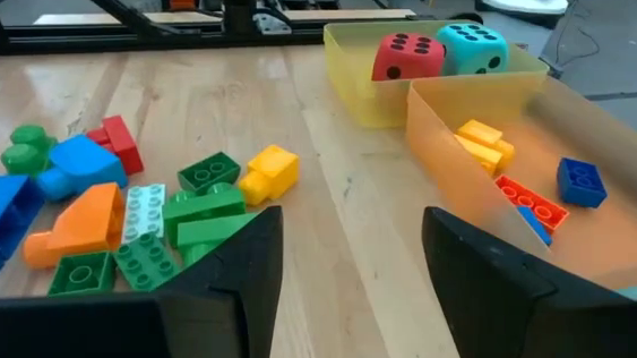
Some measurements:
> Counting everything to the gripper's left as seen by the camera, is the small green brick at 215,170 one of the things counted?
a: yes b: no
a: yes
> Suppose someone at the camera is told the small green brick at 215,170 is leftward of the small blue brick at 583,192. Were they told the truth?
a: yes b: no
a: yes
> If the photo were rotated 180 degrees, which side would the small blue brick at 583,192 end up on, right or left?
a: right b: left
b: left
